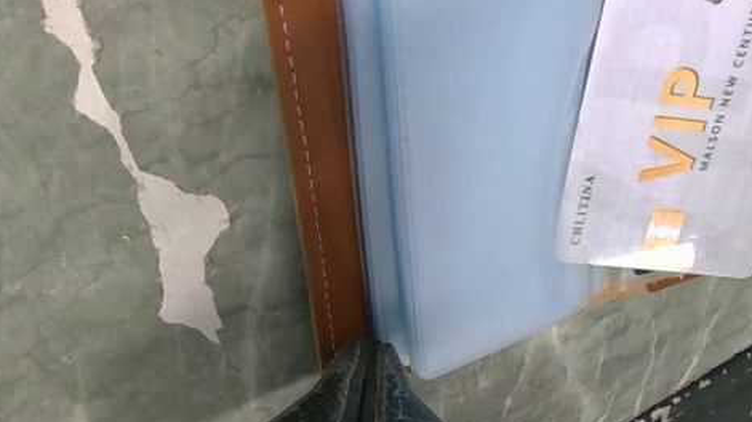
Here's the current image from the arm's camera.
Along the approach direction, how far must the gripper still advance to reach the card holder @ (471,27) (cm)? No need to be exact. Answer in JSON.
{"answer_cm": 3}
Tell me if the tool tip is pointed at the card holder @ (471,27) with no more than 3 centimetres of miss. Answer in JSON.
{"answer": false}
